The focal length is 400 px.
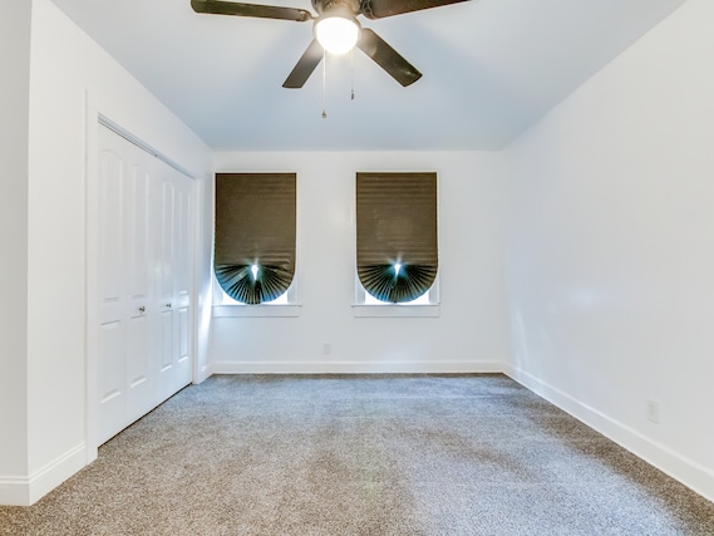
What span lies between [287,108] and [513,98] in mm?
1764

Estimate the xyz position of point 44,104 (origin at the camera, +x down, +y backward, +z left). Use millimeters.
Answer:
(-803, -1962, 1538)

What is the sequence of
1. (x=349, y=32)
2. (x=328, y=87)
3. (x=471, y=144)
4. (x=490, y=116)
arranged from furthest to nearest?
(x=471, y=144), (x=490, y=116), (x=328, y=87), (x=349, y=32)

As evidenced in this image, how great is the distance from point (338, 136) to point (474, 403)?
2.74 meters

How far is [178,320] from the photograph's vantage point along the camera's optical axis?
3.63 meters

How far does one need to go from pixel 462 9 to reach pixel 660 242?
164 centimetres

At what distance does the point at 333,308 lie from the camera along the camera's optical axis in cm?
440

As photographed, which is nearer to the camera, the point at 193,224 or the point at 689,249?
the point at 689,249

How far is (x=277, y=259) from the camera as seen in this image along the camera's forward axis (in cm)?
431

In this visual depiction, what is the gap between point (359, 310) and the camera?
4391 mm

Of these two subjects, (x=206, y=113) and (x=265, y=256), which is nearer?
(x=206, y=113)

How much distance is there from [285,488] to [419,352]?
2619mm

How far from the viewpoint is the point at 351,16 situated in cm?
164

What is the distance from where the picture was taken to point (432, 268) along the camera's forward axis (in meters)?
4.36

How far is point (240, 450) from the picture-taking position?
8.06ft

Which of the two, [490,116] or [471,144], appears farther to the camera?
[471,144]

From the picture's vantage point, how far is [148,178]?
3043 mm

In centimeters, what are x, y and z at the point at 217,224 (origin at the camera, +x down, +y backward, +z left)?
(-48, -434, 151)

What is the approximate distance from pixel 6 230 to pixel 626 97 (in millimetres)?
3442

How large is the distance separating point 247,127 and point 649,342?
343 centimetres

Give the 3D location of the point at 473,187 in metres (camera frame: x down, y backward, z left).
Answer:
(-0.89, -4.46, -1.30)

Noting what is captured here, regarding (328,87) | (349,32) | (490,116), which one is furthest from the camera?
(490,116)

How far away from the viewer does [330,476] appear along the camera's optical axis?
2.12m
